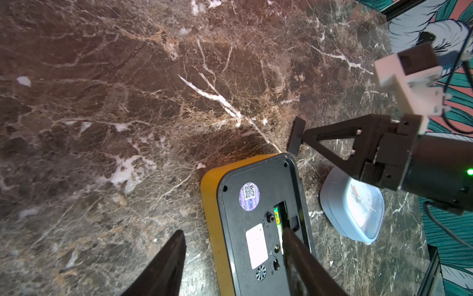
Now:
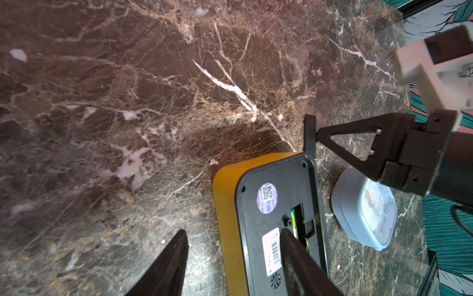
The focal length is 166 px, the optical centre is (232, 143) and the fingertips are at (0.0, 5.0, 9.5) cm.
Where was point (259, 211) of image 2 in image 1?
[242, 208]
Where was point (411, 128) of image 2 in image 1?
[386, 129]
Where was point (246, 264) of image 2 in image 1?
[230, 258]
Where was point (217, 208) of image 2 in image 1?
[205, 208]
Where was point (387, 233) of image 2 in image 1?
[375, 227]
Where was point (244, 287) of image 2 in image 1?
[230, 280]
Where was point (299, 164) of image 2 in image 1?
[280, 164]
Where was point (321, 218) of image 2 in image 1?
[304, 214]
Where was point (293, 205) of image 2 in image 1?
[275, 202]
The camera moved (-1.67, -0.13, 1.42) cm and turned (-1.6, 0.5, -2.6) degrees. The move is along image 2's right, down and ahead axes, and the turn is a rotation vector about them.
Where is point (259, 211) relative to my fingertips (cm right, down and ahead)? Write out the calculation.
Same point in image 1: (242, 208)
Lens distortion: small
Corrected for the turn = (242, 208) rotated by (1.6, -0.5, 2.6) degrees = (238, 203)
Parallax in x = 238 - 259 = -21 px
Pixels from centre = 238 - 232 = 6 px
Depth = (focal length * move right - pixels from centre * move ahead) / parallax = (166 * (-1.67) - 6 * 1.42) / (-21) = (-277.22 - 8.52) / (-21) = -285.74 / (-21) = 13.6 cm
Right of the camera ~ 2.3 cm
Down from the camera ~ 5.2 cm
Offset = (right, down, depth) - fingertips = (2.3, 5.2, 13.6) - (0.0, 5.0, 9.5) = (2.3, 0.2, 4.1) cm
Between the fingers? no
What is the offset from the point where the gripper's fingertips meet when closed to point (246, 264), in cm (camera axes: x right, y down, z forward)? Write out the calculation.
Same point in image 1: (230, 258)
Lens distortion: small
Corrected for the turn = (230, 258) rotated by (1.6, -0.5, 2.6) degrees = (224, 251)
Parallax in x = 224 - 246 = -22 px
Pixels from centre = 224 - 232 = -8 px
Depth = (focal length * move right - pixels from centre * move ahead) / parallax = (166 * (-1.67) - (-8) * 1.42) / (-22) = (-277.22 - (-11.36)) / (-22) = -265.86 / (-22) = 12.1 cm
Right of the camera ~ 1.1 cm
Down from the camera ~ 8.3 cm
Offset = (right, down, depth) - fingertips = (1.1, 8.3, 12.1) - (0.0, 5.0, 9.5) = (1.1, 3.3, 2.6) cm
Between the fingers? no
